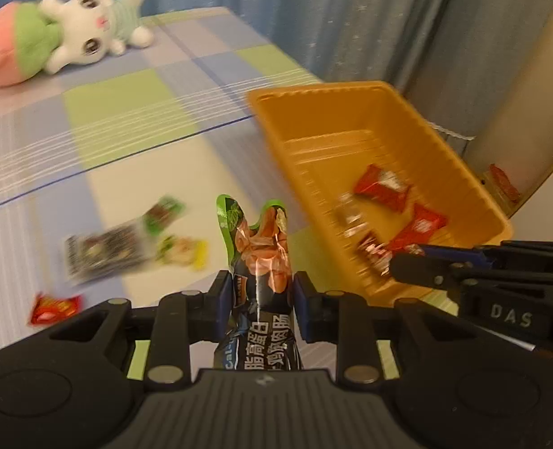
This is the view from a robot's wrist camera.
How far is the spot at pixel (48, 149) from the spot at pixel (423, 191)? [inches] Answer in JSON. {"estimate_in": 18.4}
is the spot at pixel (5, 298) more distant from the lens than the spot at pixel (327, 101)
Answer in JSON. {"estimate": false}
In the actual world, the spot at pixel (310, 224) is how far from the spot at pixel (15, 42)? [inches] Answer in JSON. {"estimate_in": 18.7}
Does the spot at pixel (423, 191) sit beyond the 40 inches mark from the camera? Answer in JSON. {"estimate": false}
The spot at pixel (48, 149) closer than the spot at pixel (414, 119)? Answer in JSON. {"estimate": true}
